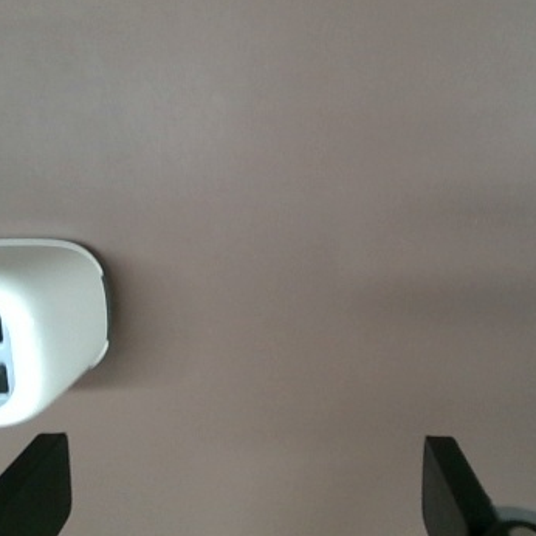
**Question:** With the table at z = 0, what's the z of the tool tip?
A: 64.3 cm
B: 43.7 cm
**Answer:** B

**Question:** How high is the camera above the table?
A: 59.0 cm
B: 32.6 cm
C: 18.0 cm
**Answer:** A

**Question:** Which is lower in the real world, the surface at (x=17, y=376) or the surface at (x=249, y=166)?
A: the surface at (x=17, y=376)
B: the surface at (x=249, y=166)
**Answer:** B

